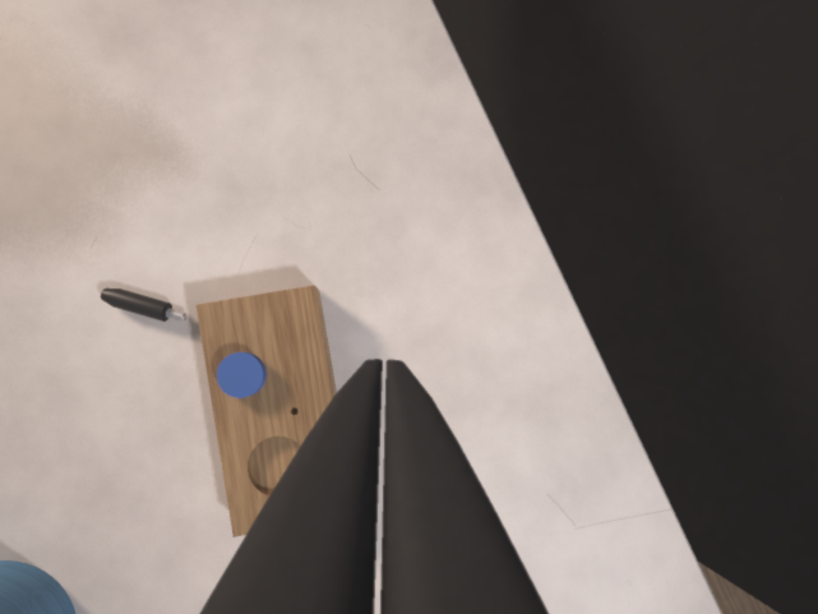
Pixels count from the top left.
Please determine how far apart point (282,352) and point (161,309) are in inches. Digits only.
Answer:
2.9
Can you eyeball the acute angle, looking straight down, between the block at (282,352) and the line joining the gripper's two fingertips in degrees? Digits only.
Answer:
79
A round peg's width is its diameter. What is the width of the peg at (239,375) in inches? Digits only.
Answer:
0.9
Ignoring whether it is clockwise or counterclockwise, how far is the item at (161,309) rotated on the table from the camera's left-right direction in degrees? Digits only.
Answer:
16
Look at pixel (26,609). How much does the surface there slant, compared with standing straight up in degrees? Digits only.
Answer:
3
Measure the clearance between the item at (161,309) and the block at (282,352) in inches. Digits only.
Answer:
0.5
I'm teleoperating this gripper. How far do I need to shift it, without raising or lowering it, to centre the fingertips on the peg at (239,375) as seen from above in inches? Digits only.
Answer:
2.8
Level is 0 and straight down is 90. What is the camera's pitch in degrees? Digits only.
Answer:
82
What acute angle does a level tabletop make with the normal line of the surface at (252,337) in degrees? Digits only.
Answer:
90
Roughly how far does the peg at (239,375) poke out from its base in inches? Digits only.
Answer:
0.3
